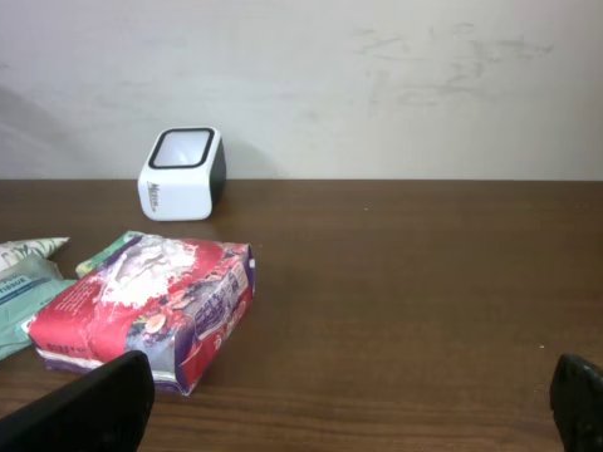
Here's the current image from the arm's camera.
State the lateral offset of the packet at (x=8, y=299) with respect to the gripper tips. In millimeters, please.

276 mm to the left.

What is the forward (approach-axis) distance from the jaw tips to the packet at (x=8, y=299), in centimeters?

19.7 cm.

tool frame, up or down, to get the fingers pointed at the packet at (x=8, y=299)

Down.

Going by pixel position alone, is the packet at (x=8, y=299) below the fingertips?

No.

